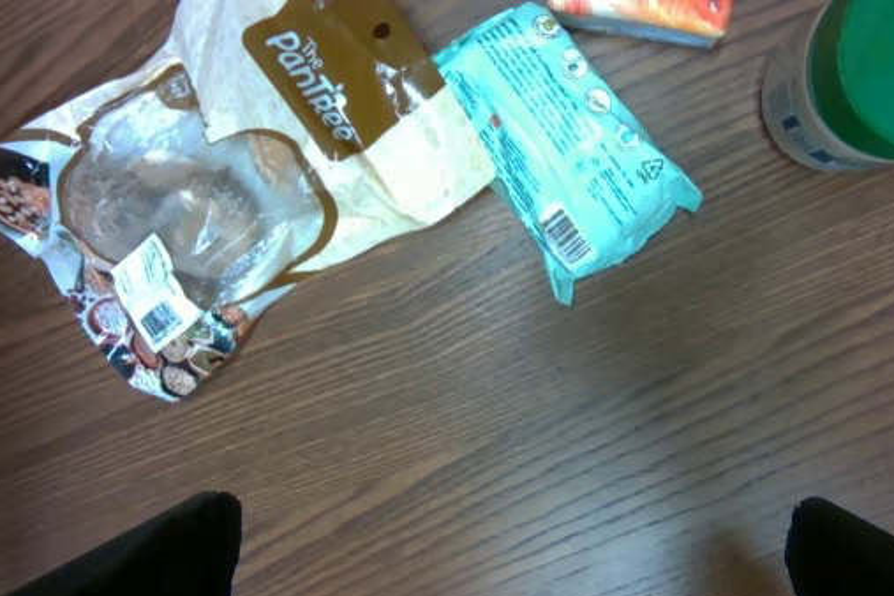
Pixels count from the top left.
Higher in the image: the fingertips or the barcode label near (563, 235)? The barcode label near (563, 235)
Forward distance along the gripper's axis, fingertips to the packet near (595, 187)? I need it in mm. 178
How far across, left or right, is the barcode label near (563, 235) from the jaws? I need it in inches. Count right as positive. 0.8
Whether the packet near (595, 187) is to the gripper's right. Yes
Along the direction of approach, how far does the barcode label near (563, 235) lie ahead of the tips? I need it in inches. 7.0
